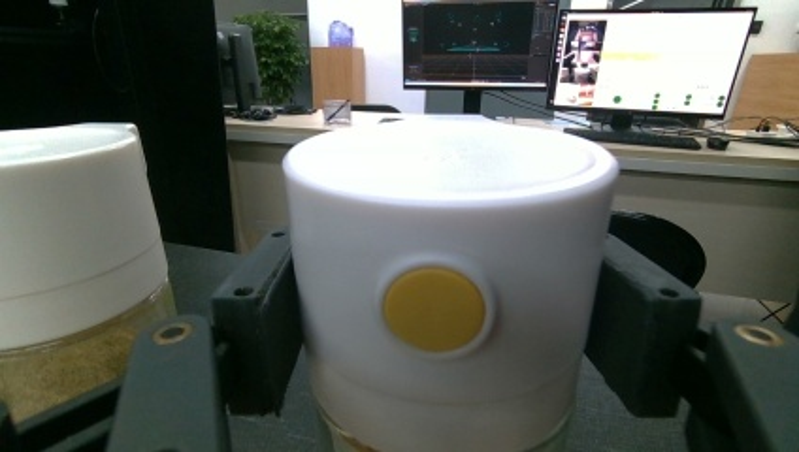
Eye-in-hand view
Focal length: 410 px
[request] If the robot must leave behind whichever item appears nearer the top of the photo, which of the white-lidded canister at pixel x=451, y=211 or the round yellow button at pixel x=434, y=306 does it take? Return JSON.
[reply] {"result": "the round yellow button"}
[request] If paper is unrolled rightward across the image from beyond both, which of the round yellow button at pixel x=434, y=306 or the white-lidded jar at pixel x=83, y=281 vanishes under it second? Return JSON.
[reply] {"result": "the round yellow button"}
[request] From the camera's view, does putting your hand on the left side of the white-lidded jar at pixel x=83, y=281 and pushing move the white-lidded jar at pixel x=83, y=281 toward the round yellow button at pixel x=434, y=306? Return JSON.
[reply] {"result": "yes"}
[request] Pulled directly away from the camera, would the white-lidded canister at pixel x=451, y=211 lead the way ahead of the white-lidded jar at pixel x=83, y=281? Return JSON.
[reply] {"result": "no"}
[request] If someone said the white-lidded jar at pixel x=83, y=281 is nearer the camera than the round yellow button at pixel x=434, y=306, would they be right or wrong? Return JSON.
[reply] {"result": "wrong"}
